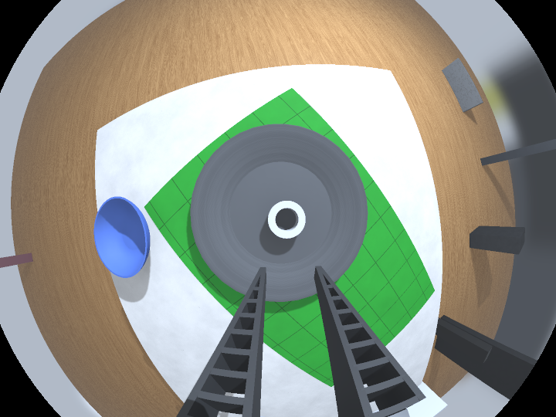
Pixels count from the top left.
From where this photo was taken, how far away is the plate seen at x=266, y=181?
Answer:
about 274 millimeters
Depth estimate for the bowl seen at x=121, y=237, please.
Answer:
about 250 millimeters
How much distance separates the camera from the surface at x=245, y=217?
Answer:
about 270 millimeters
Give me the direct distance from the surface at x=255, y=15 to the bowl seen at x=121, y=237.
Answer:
about 2101 millimeters
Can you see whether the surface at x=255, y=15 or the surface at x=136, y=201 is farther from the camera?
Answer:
the surface at x=255, y=15
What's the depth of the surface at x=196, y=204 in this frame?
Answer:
about 250 millimeters
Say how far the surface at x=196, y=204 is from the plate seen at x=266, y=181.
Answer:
about 107 millimeters
